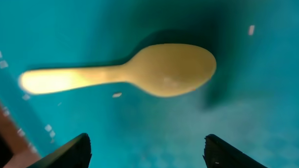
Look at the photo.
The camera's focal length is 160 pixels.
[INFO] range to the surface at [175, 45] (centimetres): 10
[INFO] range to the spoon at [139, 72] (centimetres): 11
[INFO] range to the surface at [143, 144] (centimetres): 15
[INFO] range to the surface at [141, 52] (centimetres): 11
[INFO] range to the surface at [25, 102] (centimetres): 17
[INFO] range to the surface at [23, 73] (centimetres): 15
